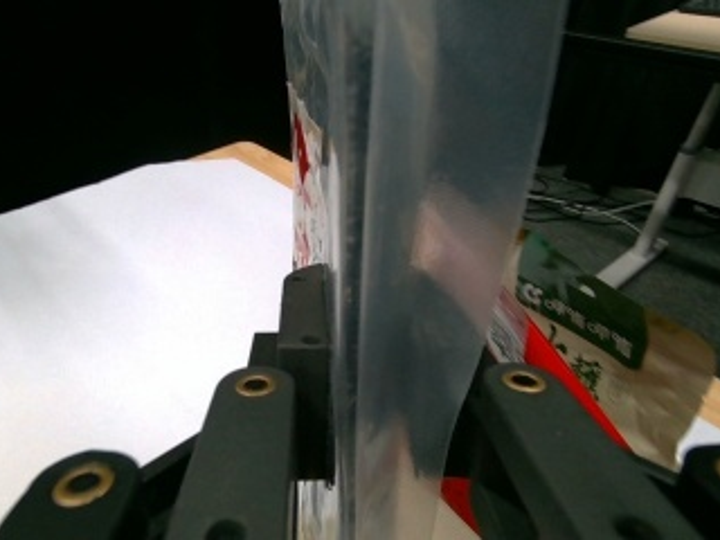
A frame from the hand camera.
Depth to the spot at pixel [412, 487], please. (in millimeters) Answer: Somewhere near 80 mm.
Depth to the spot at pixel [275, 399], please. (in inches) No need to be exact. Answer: Maybe 3 in.
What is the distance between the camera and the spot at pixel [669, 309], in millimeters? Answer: The camera is 1533 mm from the spot at pixel [669, 309].
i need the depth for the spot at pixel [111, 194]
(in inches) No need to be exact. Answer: Looks like 24 in.
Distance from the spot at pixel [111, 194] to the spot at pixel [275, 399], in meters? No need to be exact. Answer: About 0.64 m, straight-line.
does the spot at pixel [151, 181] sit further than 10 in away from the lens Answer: Yes.
